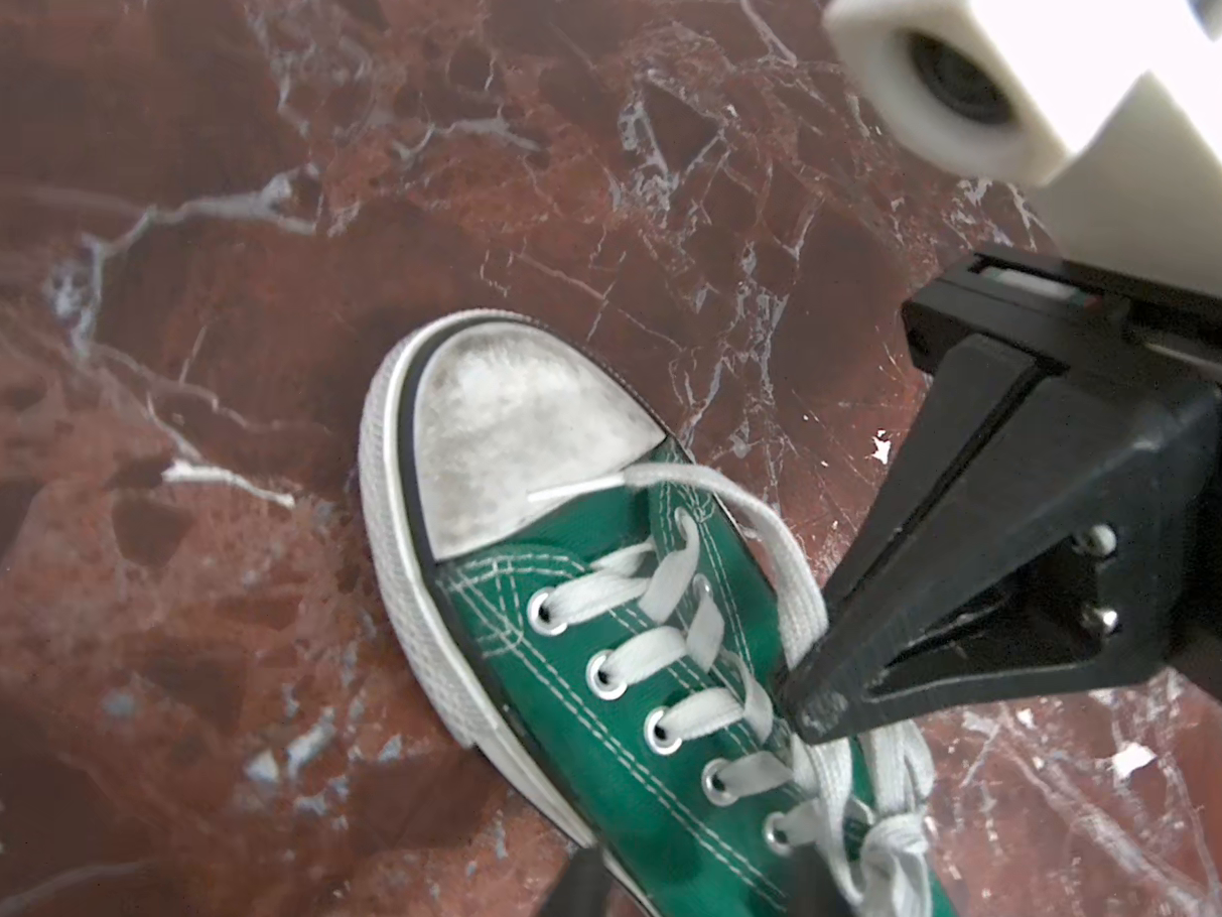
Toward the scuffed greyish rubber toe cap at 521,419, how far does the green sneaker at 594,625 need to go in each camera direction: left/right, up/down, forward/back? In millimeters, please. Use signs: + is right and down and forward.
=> (-19, -44, 9)
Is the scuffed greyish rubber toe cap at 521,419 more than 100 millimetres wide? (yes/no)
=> No
